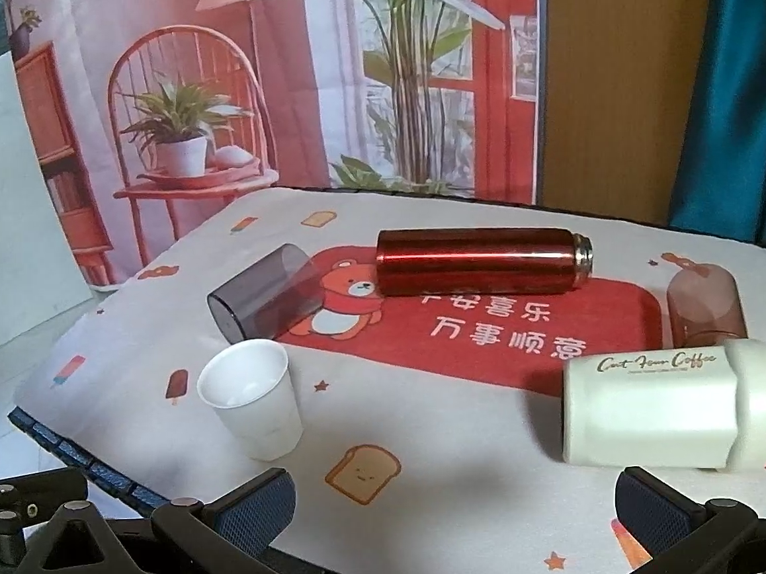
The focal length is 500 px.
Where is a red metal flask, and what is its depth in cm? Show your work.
Pixel: (479, 261)
Endpoints: (376, 262), (592, 260)
Apparent size = sqrt((592 - 376)^2 + (262 - 260)^2) = 216 px
Actual size ≈ 19.8 cm
Depth = focal length * actual size / apparent size = 500 * 19.8 / 216 = 45.8 cm
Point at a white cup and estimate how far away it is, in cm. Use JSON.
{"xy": [245, 381], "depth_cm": 33.5}
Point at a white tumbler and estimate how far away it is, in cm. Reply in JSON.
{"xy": [704, 407], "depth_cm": 26.5}
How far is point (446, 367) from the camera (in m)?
0.402
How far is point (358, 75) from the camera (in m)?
0.744
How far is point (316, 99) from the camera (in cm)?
78.3
